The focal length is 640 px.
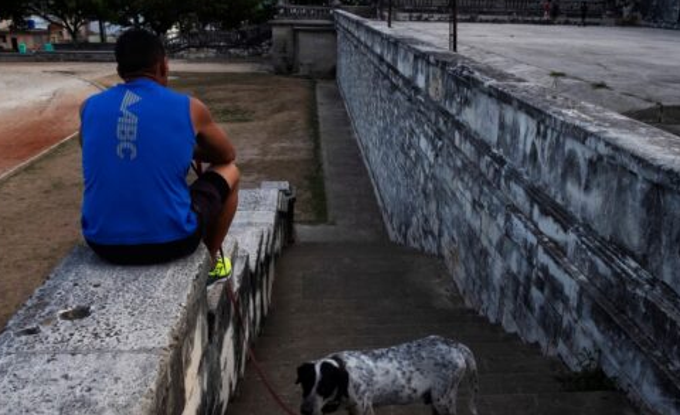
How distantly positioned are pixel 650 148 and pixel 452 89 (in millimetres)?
3398

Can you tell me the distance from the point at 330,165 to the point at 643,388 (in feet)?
37.6

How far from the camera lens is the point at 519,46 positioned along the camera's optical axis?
45.5 feet

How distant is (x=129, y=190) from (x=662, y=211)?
220cm

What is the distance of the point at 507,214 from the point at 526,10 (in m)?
26.5

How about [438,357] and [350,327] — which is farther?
[350,327]

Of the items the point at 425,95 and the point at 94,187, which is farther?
the point at 425,95

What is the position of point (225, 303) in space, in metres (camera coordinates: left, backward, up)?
(0.56, -3.18, -0.47)

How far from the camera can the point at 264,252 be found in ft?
16.2

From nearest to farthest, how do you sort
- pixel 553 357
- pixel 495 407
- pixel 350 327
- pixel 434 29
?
1. pixel 495 407
2. pixel 553 357
3. pixel 350 327
4. pixel 434 29

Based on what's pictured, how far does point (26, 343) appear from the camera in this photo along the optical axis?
7.02 ft

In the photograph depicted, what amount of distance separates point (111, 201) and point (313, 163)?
11.9m

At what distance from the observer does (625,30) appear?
79.1 feet

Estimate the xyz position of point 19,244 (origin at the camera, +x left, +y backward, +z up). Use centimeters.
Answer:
(481, -981, -55)

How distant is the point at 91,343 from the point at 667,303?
2.22 m

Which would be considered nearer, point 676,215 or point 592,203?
point 676,215

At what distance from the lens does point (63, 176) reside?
45.7 feet

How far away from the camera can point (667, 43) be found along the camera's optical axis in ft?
53.5

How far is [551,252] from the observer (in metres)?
3.79

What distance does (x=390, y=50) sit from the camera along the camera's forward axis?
10.3 meters

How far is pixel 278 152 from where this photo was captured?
15.7m

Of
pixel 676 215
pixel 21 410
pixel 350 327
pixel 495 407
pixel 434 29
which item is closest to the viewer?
pixel 21 410

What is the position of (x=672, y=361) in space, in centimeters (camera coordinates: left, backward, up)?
(-136, -260, -63)
